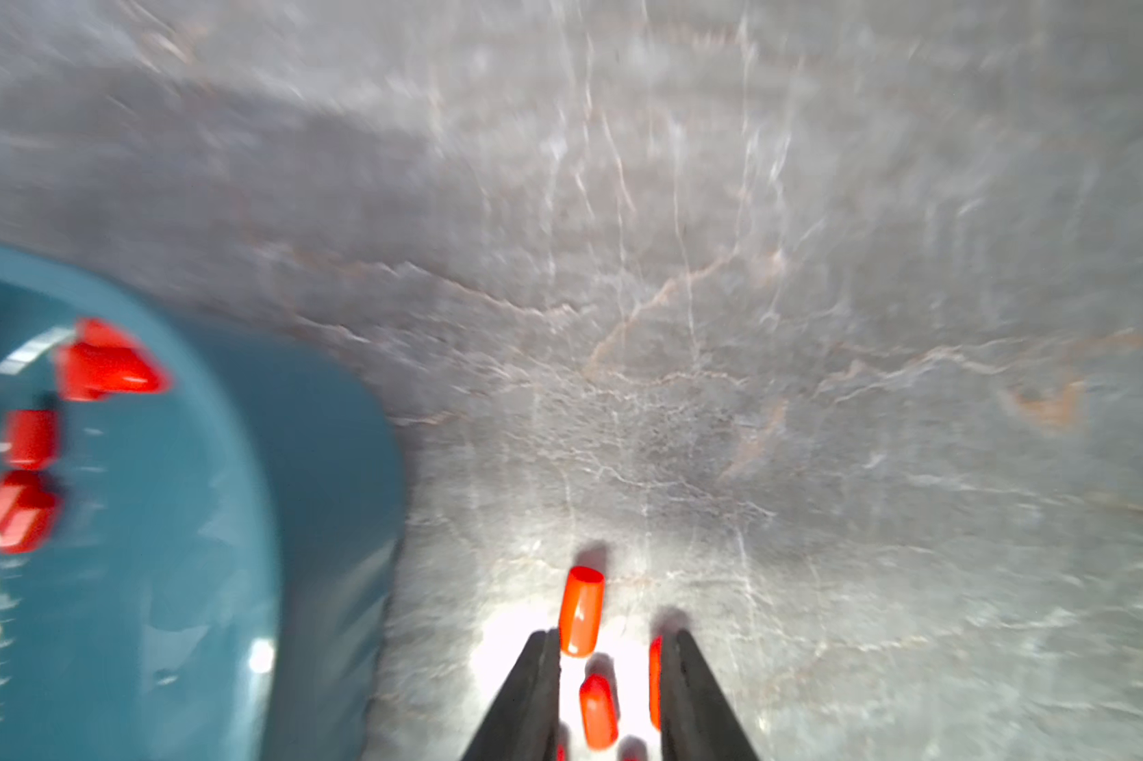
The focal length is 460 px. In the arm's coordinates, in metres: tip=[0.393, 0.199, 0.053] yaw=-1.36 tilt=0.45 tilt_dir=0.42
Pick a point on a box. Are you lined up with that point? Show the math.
Box: at (329, 497)
Going straight down, the gripper lands at: (619, 580)
Offset right in the picture ≈ -0.057 m
Offset up in the picture ≈ 0.031 m
Picture right, in the arm's axes = (cos(yaw), sin(yaw)) = (cos(-1.36), sin(-1.36)) = (0.209, -0.978)
Picture up, in the arm's axes = (-sin(yaw), cos(yaw)) = (0.978, 0.209)
Move = offset right * picture right + offset up * picture up = -0.057 * (0.209, -0.978) + 0.031 * (0.978, 0.209) = (0.018, 0.062) m
Goal = tip + move = (0.393, 0.199) + (0.018, 0.062) = (0.411, 0.261) m
Distance to move = sqrt(0.018^2 + 0.062^2) = 0.065 m
Lined up (within 0.02 m)? 0.065 >= 0.02, so no
